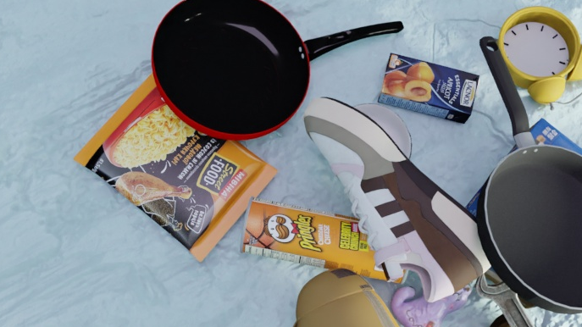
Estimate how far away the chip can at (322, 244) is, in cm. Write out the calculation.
Edge pixels: (241, 248), (385, 276)
Physical span parallel to the image plane ≈ 19.0 cm
Span in the image = √((385 - 241)² + (276 - 248)²) = 147 px
Focal length ≈ 780 px
Distance = focal length × physical span / span in the image = 780 × 19.0 / 147 = 100.8 cm
